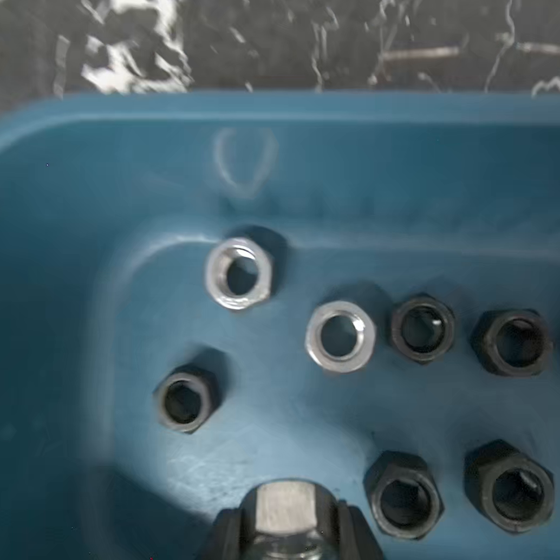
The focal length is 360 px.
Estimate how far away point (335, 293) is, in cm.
13.7
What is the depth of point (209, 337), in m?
0.142
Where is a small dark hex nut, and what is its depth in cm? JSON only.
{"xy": [509, 486], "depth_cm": 12.9}
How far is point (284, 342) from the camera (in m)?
0.139
